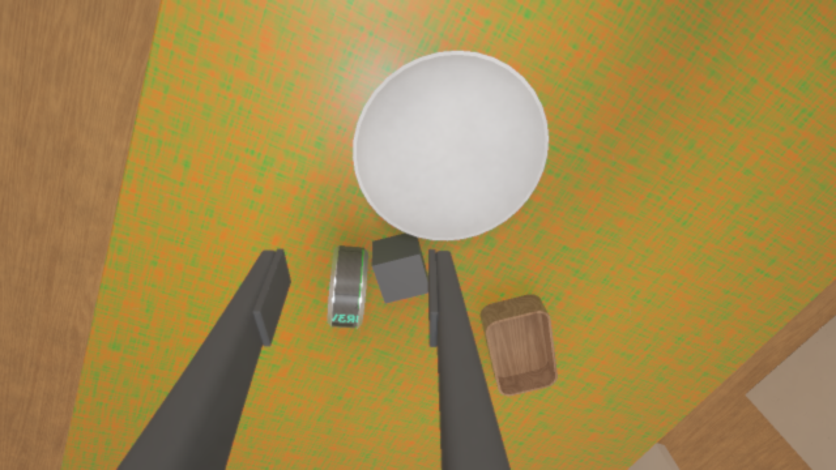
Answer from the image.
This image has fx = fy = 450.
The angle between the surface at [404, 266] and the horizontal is 0°.
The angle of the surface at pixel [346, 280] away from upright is 46°.
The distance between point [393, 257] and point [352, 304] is 6 cm.
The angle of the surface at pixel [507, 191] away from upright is 43°.
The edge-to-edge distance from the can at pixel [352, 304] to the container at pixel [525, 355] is 15 cm.
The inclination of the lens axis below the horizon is 60°.
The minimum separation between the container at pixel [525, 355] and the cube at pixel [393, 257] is 10 cm.
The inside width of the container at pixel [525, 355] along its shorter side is 7 cm.
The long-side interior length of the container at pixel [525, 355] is 13 cm.
